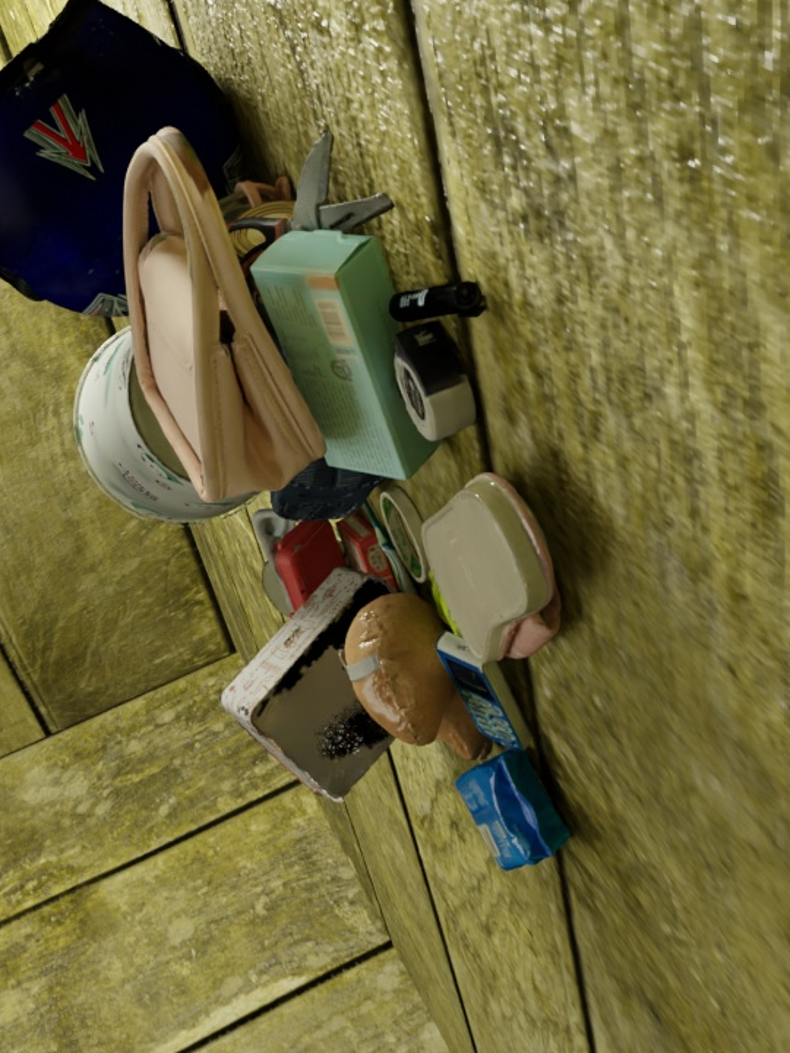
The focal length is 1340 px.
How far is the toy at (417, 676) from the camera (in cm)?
113.1
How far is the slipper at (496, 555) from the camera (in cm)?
85.6
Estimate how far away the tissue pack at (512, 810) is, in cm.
112.7
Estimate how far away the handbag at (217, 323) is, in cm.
91.5
